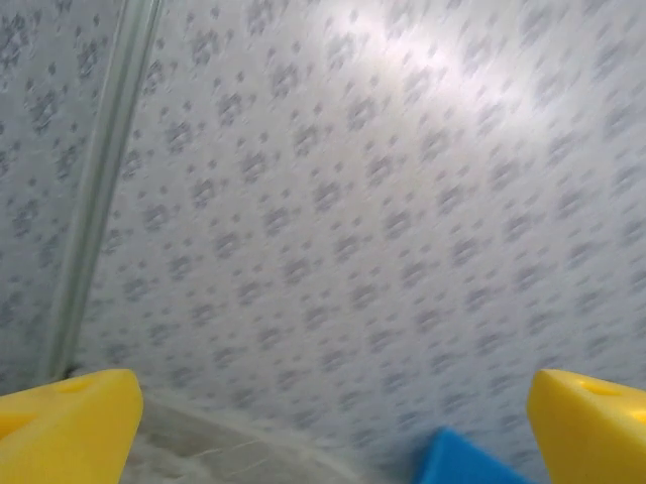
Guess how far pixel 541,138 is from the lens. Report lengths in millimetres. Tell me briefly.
552 millimeters.
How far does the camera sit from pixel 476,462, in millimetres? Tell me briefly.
About 683 millimeters from the camera.
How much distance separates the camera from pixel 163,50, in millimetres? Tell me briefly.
Somewhere near 527 millimeters.
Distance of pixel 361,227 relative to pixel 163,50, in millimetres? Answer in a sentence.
It comes to 368 millimeters.
